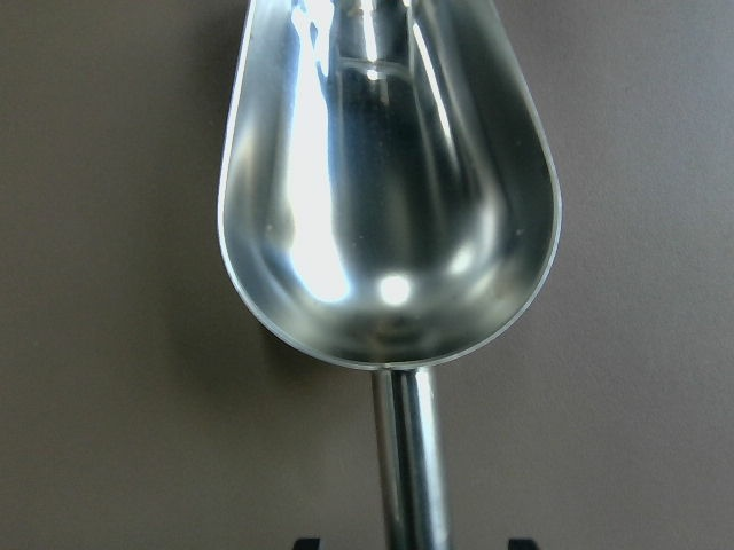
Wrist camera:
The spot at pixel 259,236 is 3.5 cm above the table.
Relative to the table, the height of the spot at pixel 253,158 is 3.3 cm.
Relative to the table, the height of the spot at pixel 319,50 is 2.1 cm.
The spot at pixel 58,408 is 0.0 cm above the table.
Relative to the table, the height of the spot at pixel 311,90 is 2.2 cm.
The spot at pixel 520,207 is 3.3 cm above the table.
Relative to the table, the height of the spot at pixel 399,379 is 4.1 cm.
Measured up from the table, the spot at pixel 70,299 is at 0.0 cm.
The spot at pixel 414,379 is 3.8 cm above the table.
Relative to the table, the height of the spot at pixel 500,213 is 3.0 cm.
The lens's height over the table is 19.0 cm.
